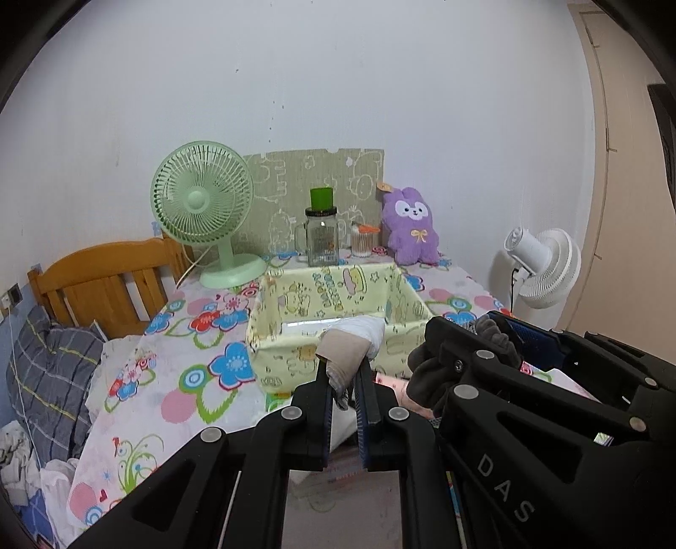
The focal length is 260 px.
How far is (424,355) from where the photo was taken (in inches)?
5.53

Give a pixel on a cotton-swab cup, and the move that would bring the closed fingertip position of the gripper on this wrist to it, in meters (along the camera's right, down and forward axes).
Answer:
[363, 240], offset (0.058, -0.174, 0.516)

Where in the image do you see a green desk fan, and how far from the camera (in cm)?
[202, 212], 41.5 cm

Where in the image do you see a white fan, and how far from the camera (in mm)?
(544, 267), 635 mm

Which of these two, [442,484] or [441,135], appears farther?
[441,135]

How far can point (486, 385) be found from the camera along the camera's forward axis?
0.07 metres

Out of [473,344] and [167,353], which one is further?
[167,353]

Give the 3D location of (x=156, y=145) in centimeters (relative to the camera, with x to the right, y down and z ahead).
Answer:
(-50.7, -41.2, 49.2)

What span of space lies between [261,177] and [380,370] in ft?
1.87

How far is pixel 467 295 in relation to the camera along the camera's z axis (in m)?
0.49

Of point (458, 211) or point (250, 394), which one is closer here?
point (250, 394)

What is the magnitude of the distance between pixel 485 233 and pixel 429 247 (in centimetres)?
34.0

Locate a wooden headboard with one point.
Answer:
(104,271)

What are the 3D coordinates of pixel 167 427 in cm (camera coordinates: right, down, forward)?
(-21.1, 16.0, 23.4)

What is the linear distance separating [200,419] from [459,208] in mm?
831

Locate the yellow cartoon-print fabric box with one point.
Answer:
(296, 338)

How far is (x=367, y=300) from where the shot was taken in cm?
39.7

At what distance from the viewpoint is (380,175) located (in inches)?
25.60

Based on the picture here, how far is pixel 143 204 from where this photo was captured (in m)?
0.56

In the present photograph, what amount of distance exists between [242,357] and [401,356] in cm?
22.3

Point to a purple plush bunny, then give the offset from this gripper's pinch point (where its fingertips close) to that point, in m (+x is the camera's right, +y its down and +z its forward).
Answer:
(412, 226), offset (0.174, -0.203, 0.473)

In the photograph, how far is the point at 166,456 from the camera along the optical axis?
0.20 metres

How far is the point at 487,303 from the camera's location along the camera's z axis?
0.46 metres
